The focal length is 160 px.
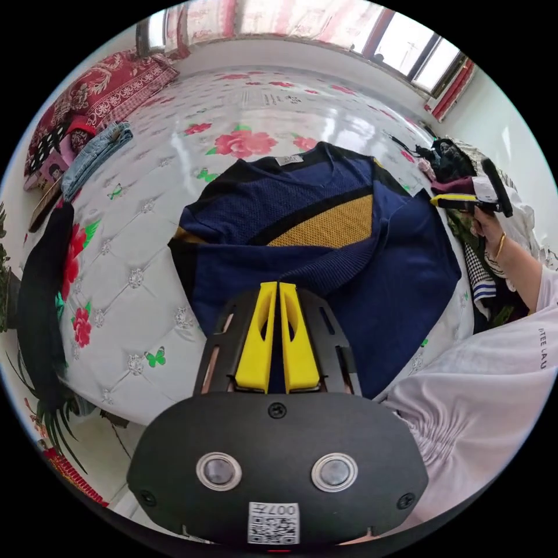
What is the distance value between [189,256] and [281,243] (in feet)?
0.489

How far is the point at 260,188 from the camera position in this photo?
0.919 ft

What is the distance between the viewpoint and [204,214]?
0.823 ft

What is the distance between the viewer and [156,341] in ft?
0.675

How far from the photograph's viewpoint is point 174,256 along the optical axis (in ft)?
0.751

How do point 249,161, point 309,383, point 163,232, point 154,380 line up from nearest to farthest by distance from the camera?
1. point 309,383
2. point 154,380
3. point 163,232
4. point 249,161

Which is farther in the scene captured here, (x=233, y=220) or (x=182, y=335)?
(x=233, y=220)

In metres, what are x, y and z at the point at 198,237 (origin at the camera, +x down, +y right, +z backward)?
(-0.075, -0.133, -0.237)

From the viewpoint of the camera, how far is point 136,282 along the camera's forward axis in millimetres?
221

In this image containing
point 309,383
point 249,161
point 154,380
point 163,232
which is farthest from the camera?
point 249,161

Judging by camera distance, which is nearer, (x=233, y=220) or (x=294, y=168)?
(x=233, y=220)

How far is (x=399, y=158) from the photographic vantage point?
0.433 meters

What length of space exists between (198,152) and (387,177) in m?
0.512

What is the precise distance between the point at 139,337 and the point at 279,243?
0.286 metres

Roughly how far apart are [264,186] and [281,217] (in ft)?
0.258

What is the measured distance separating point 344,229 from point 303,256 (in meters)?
0.106

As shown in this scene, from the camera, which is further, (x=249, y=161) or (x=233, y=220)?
(x=249, y=161)

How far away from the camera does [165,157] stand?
0.288m

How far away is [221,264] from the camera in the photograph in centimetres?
23.5

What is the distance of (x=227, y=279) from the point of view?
234mm

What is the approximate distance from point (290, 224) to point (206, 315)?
19.9 cm

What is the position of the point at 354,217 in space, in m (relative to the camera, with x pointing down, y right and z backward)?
(-0.134, 0.148, -0.294)

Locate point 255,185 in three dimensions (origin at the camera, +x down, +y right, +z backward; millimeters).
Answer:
(-189, -50, -280)
